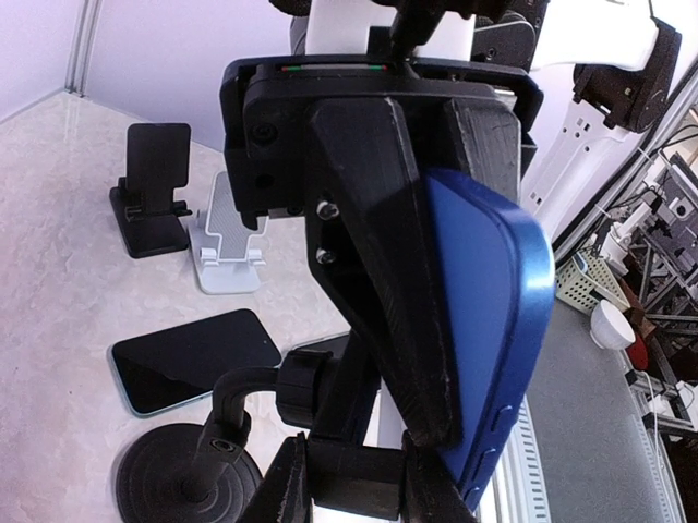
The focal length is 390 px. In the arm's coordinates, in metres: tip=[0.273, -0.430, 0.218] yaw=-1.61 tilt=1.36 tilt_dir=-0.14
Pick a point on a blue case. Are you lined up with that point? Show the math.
Blue case: pixel (497, 266)
Where the gripper would land if lowered vertically: (354, 452)
Error right in the picture: about -0.007 m (measured parallel to the ground, though from here the point appears right of the landing spot)
Error up in the picture: about 0.001 m
Picture right, in the arm's axes = (cos(yaw), sin(yaw)) = (cos(-1.61), sin(-1.61)) = (-0.039, -0.999)
Picture up, in the arm's axes = (-sin(yaw), cos(yaw)) = (0.999, -0.039)
Move = error right * picture right + error up * picture up = -0.007 * (-0.039, -0.999) + 0.001 * (0.999, -0.039) = (0.001, 0.007) m
Target = tip + move = (0.273, -0.430) + (0.001, 0.007) = (0.274, -0.423) m
Length of the move = sqrt(0.001^2 + 0.007^2) = 0.007 m
Lined up (within 0.02 m)? 0.007 < 0.02, so yes
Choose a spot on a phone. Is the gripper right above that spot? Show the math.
Phone: pixel (166, 369)
Where the gripper would land if lowered vertically: (354, 452)
Error right in the picture: about -0.076 m
Error up in the picture: about 0.126 m
Picture right, in the arm's axes = (cos(yaw), sin(yaw)) = (cos(-1.61), sin(-1.61)) = (-0.039, -0.999)
Picture up, in the arm's axes = (-sin(yaw), cos(yaw)) = (0.999, -0.039)
Move = error right * picture right + error up * picture up = -0.076 * (-0.039, -0.999) + 0.126 * (0.999, -0.039) = (0.129, 0.071) m
Target = tip + move = (0.273, -0.430) + (0.129, 0.071) = (0.402, -0.359) m
Length of the move = sqrt(0.129^2 + 0.071^2) = 0.147 m
Lined up (within 0.02 m)? 0.147 >= 0.02, so no
